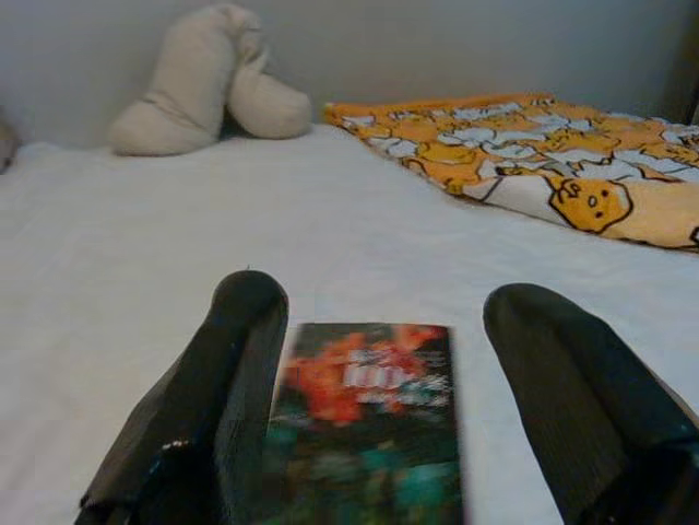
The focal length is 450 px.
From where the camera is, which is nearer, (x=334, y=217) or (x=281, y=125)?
(x=334, y=217)

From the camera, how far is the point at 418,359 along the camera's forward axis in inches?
14.50

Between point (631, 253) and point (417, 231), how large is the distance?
262 mm

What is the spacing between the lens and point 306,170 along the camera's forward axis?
2.815 ft

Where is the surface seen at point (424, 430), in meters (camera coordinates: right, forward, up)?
(0.048, 0.310, -0.116)

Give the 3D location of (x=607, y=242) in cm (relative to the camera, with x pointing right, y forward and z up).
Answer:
(32.1, 56.7, 2.5)

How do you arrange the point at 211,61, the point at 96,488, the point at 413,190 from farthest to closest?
the point at 211,61
the point at 413,190
the point at 96,488

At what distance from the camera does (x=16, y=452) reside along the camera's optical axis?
31.7 cm

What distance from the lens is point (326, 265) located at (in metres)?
0.537

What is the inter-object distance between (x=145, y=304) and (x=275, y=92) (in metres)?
0.719

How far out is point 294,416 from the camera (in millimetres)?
326

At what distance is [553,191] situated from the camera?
62.2cm

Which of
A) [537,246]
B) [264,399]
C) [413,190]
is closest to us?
[264,399]

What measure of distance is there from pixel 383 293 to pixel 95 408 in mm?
279

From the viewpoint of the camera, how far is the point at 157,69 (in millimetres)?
1008

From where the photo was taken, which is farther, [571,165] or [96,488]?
[571,165]

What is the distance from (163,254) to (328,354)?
311mm

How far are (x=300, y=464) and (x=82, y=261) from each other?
17.12 inches

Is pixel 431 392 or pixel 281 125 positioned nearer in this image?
pixel 431 392

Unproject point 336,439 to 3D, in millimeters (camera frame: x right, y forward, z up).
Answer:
(-12, 307, -121)

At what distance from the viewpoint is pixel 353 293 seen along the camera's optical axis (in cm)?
47.9

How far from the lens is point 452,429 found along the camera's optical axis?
1.021 ft

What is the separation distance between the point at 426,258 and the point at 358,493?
12.54 inches
